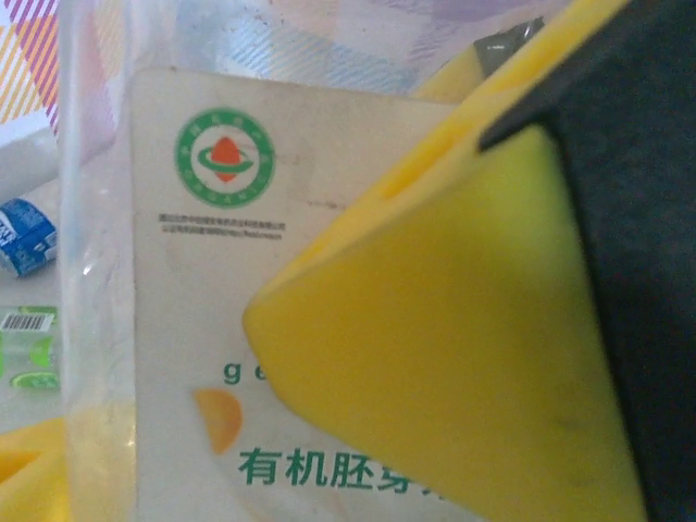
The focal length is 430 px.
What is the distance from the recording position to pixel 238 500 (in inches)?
2.86

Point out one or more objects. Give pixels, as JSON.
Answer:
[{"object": "clear white-label bottle", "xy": [218, 314]}]

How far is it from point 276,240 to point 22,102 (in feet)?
1.760

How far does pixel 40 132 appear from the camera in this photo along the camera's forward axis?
48.3cm

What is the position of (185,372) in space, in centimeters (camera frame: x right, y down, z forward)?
(-2.5, 1.8, 6.8)

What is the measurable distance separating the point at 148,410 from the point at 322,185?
0.046 meters

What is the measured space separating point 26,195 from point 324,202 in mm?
562

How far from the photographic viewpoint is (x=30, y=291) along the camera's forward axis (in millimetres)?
409

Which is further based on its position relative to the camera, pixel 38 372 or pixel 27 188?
pixel 27 188

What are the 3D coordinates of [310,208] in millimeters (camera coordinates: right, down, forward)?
(-5, -8, 62)

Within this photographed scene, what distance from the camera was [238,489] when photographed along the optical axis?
0.072 meters

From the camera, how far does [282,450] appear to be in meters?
0.070

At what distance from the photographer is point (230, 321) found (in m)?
0.066

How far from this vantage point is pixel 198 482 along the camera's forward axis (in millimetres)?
72

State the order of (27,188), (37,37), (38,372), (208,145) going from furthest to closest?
(27,188), (37,37), (38,372), (208,145)

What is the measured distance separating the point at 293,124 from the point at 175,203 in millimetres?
21

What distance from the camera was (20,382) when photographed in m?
0.334

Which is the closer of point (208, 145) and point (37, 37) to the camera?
point (208, 145)
